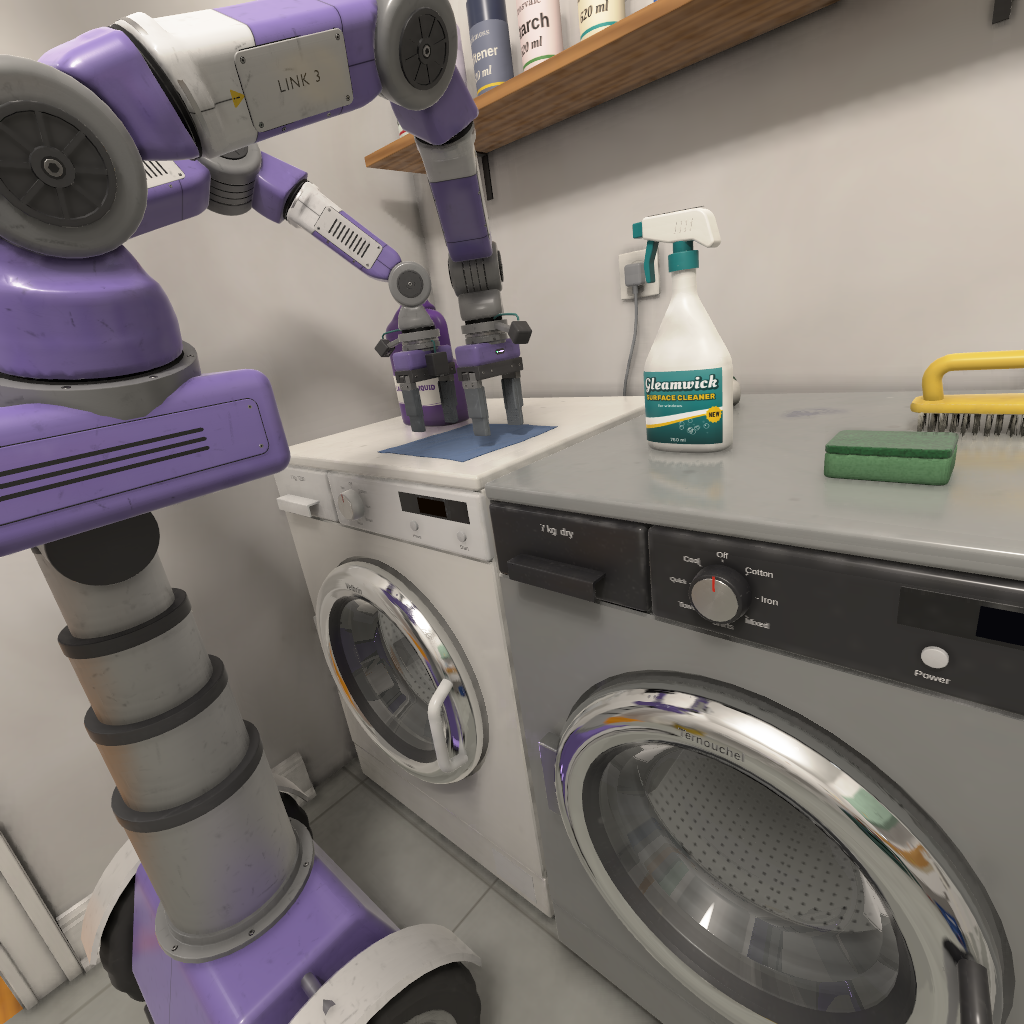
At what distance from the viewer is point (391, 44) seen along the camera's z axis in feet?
1.54

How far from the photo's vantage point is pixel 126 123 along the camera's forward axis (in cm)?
37.1

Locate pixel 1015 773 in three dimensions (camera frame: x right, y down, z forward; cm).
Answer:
(36.4, 18.9, 39.3)

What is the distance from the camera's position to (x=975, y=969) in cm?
41.3

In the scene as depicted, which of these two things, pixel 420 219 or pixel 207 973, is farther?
pixel 420 219

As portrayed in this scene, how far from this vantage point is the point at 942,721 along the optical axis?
1.356 ft

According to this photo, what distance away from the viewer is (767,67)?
0.83 metres

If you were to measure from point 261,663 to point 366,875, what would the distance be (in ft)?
1.63

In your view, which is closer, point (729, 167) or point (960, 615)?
point (960, 615)

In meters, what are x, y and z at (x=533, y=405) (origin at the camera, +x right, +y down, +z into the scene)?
(0.047, -0.232, 1.185)

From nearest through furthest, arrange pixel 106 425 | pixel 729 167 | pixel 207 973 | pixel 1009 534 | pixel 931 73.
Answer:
pixel 1009 534 → pixel 106 425 → pixel 207 973 → pixel 931 73 → pixel 729 167

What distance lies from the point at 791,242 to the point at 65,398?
0.98 m

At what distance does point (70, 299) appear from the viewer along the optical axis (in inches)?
14.71

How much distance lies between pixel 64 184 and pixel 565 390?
3.321ft

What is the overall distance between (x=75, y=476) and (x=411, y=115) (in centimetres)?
47.1

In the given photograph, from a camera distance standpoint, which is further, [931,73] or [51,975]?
[51,975]

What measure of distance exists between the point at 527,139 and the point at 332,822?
1.56m

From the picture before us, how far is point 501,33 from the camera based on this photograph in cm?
97.0

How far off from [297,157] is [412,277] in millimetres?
555

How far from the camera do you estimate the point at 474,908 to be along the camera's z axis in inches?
40.52

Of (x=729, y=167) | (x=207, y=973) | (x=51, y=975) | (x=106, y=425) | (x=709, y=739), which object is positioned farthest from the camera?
(x=51, y=975)

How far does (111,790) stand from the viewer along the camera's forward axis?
1.03 m

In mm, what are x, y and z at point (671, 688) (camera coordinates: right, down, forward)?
(162, 179, 551)
